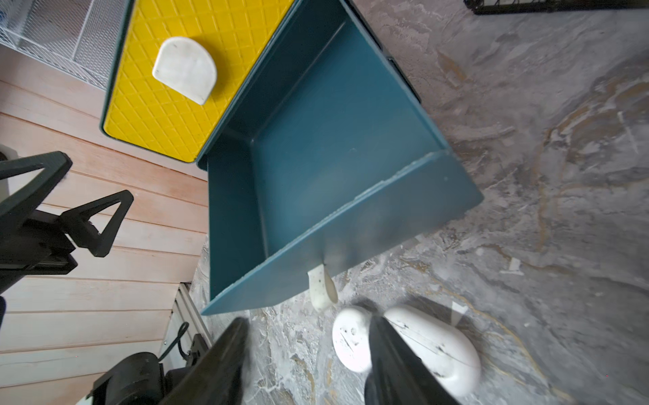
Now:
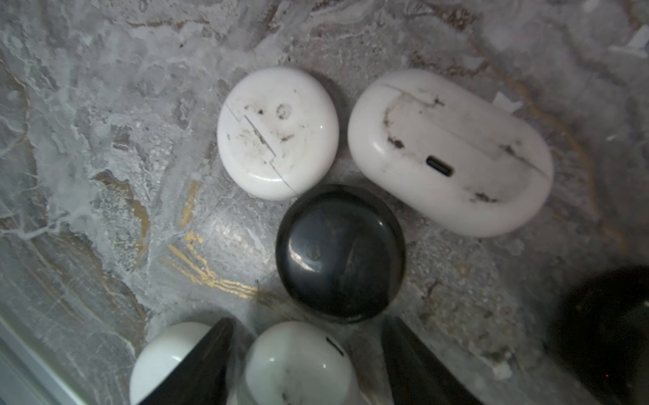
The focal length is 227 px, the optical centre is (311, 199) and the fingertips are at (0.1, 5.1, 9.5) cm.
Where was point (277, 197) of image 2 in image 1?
[360, 371]
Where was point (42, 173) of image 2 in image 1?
[273, 356]
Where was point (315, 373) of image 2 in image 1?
out of view
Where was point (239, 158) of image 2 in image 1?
[341, 353]
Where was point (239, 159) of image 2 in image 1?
[342, 353]
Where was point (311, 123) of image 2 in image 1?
[364, 335]
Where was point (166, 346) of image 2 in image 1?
out of view
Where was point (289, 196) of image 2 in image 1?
[363, 371]
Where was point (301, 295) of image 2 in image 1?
out of view
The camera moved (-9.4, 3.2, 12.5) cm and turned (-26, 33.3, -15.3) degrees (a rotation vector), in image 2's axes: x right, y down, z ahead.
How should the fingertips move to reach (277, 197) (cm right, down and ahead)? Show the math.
In image 1: (360, 371)
Lens distortion: small
With the camera's turn undone = (360, 371) rotated by (26, -33.3, 15.3) degrees = (196, 240)
Parallax in x = 196 - 277 = -81 px
Pixels from centre = 196 - 311 = -115 px
Depth = (focal length * move right - pixels from centre * move ahead) / parallax = (227 * (-9.4) - (-115) * 12.5) / (-81) = (-2133.8 - (-1437.5)) / (-81) = -696.3 / (-81) = 8.6 cm
Right of the camera = (x - centre x) * depth / focal length = (277 - 311) * 8.6 / 227 = -1.3 cm
Down from the camera = (y - centre y) * depth / focal length = (197 - 199) * 8.6 / 227 = -0.1 cm
From the fingertips = (right, down, depth) - fingertips = (-1.3, -0.1, 8.6) - (0.1, 5.1, 9.5) = (-1.4, -5.2, -0.9) cm
If I closed now, would that point be between the fingertips? no
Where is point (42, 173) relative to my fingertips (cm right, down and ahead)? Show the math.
In image 1: (273, 356)
Lens distortion: small, but non-square pixels can throw off triangulation
Depth by eye: about 13.2 cm
Right of the camera = (x - centre x) * depth / focal length = (42 - 311) * 13.2 / 227 = -15.6 cm
Down from the camera = (y - centre y) * depth / focal length = (173 - 199) * 13.2 / 227 = -1.5 cm
From the fingertips = (right, down, depth) - fingertips = (-15.6, -1.5, 13.2) - (0.1, 5.1, 9.5) = (-15.7, -6.6, 3.7) cm
If I closed now, would that point be between the fingertips? no
